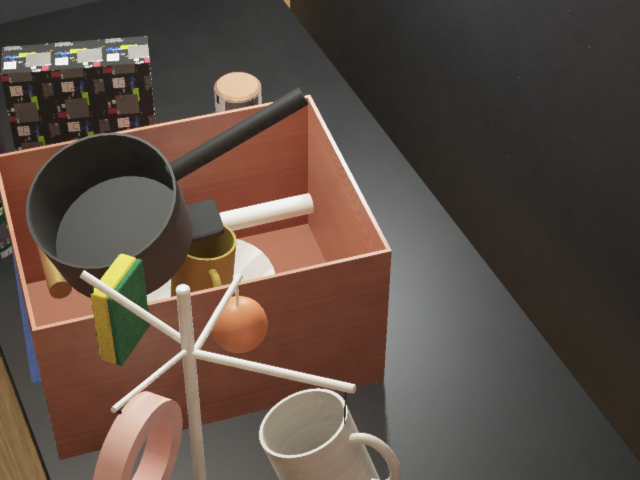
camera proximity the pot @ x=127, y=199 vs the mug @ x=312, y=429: The mug
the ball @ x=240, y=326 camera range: 1.31 metres
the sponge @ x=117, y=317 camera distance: 1.24 metres
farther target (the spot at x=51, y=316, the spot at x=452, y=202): The spot at x=452, y=202
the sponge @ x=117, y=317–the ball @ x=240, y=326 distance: 0.13 metres
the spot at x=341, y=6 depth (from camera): 2.22 metres
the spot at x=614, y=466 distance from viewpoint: 1.55 metres
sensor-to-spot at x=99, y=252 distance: 1.55 metres
